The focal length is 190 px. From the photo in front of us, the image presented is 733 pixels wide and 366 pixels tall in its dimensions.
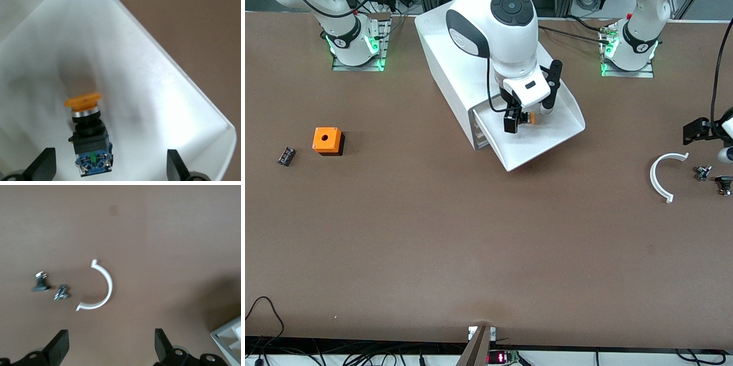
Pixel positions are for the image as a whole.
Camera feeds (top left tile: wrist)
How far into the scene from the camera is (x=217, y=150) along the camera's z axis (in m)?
0.20

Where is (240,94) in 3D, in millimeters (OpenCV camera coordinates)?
(138, 4, 213)

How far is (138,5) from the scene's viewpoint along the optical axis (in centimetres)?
20.5

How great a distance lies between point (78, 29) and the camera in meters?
0.20

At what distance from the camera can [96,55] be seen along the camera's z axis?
0.20 metres

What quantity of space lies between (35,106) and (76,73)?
0.198 feet

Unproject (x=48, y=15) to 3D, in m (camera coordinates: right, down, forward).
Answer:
(-0.078, -0.081, 0.204)

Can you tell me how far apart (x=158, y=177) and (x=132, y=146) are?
48 mm

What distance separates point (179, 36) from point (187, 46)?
1.4 centimetres

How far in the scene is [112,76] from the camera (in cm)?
20.6

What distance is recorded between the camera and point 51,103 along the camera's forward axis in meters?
0.21

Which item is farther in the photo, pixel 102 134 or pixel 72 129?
pixel 72 129

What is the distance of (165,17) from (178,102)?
3.74 inches

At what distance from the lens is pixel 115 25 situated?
0.666ft

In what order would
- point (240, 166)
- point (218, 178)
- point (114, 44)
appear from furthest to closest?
point (240, 166) → point (114, 44) → point (218, 178)

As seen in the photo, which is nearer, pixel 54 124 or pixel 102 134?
pixel 102 134

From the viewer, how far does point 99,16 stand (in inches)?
7.98
